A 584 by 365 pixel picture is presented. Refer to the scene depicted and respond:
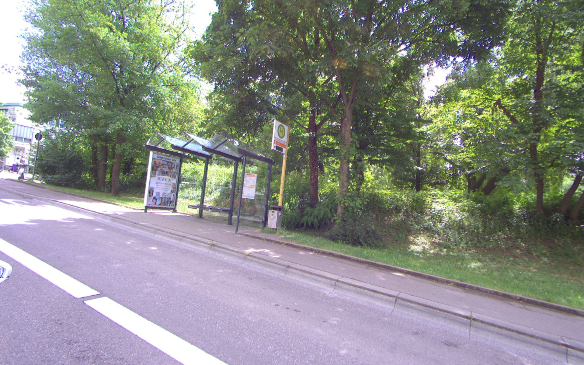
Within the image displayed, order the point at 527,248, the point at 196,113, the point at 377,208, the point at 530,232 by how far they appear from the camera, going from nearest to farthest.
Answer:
the point at 527,248 < the point at 530,232 < the point at 377,208 < the point at 196,113

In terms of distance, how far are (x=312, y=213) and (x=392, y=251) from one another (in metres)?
3.55

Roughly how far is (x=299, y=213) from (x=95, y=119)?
10155mm

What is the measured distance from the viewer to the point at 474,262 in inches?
349

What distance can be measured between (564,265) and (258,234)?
892cm

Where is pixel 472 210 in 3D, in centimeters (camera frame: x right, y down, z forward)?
(753, 82, 1264)

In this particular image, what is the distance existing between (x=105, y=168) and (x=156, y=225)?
1413 centimetres

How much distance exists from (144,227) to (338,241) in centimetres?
558

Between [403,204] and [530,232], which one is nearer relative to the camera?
[530,232]

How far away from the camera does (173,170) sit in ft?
39.5

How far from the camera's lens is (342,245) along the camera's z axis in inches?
350

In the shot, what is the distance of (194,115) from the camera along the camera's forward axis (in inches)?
868

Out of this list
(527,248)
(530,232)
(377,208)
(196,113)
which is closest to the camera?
(527,248)

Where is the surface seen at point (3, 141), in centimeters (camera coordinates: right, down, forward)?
(-4221, -685, 4377)

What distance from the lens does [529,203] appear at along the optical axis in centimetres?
1230

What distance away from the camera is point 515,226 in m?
10.7

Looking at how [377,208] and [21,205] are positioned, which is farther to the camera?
[377,208]

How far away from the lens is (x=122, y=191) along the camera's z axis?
1987cm

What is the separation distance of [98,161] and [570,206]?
2531 centimetres

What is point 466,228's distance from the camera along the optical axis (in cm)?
1133

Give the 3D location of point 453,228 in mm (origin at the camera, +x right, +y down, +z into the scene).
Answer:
(6109, 1390, 11438)

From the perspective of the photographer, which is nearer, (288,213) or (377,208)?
(288,213)

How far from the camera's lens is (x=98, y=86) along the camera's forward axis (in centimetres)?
1537
